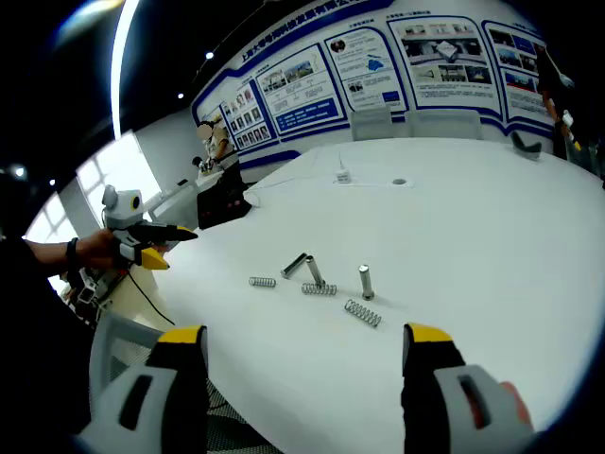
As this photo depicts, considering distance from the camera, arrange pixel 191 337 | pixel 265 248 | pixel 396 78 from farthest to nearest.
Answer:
1. pixel 396 78
2. pixel 265 248
3. pixel 191 337

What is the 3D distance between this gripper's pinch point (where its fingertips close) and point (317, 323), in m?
0.134

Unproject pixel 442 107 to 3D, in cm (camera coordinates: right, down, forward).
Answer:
(133.0, -123.2, 129.1)

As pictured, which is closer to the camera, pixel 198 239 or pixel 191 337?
pixel 191 337

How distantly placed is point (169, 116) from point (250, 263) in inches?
194.05

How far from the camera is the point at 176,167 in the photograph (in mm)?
3594

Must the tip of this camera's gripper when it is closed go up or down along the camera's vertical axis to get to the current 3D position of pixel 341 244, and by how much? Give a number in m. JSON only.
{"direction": "up", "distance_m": 0.043}

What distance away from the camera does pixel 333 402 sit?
15.3 centimetres

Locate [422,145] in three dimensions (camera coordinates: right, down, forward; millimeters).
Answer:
(514, -394, 708)

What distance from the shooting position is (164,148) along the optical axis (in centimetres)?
326.6

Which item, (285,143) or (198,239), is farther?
(285,143)

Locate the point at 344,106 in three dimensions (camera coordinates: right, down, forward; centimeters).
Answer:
(44.6, -147.5, 192.8)

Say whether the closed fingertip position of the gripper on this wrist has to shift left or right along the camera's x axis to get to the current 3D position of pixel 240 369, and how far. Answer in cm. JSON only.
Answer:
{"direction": "left", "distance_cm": 9.3}

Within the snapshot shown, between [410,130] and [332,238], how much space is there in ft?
2.882

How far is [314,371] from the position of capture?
191 mm

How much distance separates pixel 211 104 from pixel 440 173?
4.200 metres

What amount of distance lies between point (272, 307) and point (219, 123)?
410.0 cm

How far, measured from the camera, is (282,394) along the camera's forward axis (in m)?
0.174

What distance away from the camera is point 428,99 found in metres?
1.334

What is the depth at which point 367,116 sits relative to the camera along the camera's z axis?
1.707 meters

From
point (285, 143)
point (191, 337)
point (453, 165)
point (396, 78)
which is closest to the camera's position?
point (191, 337)

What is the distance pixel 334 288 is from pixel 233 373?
0.194 metres

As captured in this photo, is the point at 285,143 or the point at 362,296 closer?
the point at 362,296

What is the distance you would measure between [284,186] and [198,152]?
4.387m

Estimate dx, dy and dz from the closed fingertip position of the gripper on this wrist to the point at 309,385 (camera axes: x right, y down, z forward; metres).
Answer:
(0.000, 0.109, 0.052)

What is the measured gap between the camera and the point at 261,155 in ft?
10.639

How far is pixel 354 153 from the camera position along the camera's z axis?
0.847 metres
